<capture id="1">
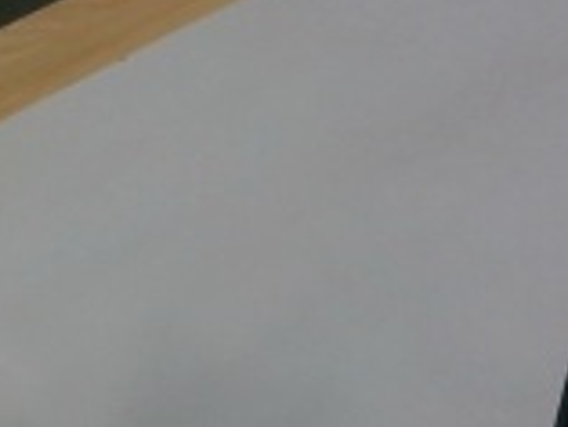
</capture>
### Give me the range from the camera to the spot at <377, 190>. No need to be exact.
Somewhere near 384mm.

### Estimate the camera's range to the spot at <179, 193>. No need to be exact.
Approximately 371mm.

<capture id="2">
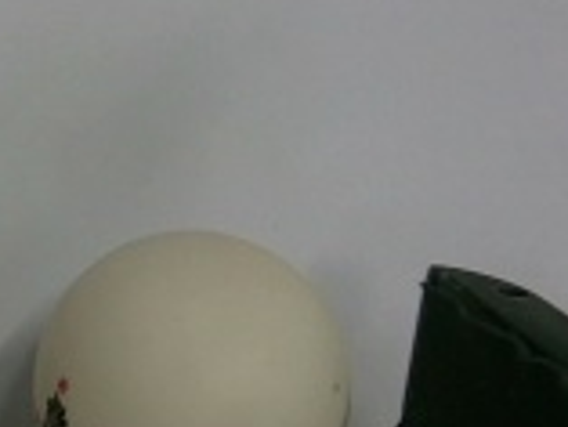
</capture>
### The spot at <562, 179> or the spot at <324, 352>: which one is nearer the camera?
The spot at <324, 352>, it seems.

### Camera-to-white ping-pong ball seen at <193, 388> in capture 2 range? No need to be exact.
I'd estimate 84mm.

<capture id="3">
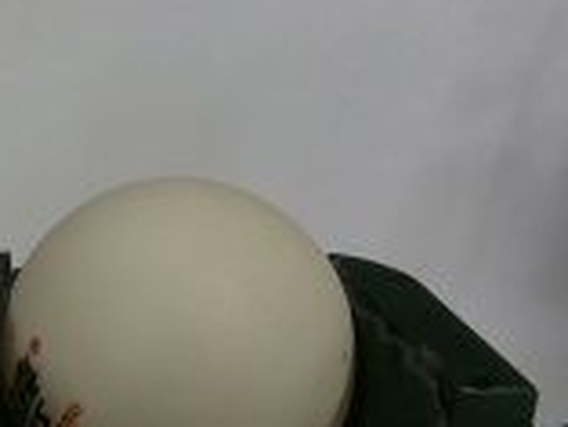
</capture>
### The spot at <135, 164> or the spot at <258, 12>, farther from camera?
My answer is the spot at <258, 12>.

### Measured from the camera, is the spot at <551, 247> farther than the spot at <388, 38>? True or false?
false

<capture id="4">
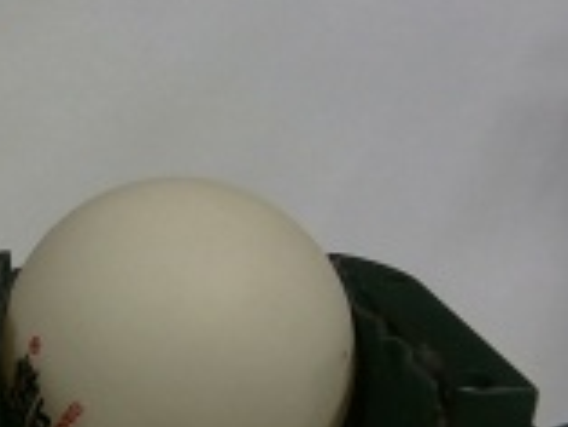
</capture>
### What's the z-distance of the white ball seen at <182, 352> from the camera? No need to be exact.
The camera is 67mm from the white ball seen at <182, 352>.

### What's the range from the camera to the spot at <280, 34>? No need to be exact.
438mm.

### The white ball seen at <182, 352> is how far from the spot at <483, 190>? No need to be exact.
That's roughly 323mm.

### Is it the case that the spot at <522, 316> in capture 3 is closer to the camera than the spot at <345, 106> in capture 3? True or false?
true

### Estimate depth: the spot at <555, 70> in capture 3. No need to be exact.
Estimated at 390mm.

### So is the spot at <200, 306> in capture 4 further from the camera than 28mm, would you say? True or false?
true

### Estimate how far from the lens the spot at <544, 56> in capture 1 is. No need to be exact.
It's roughly 461mm from the lens.

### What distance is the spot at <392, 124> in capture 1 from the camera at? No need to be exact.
Around 415mm.

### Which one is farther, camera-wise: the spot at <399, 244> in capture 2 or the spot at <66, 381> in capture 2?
The spot at <399, 244> in capture 2 is the more distant one.

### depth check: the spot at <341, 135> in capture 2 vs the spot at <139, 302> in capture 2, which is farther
The spot at <341, 135> in capture 2 is more distant.

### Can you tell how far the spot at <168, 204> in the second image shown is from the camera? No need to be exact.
137mm from the camera.

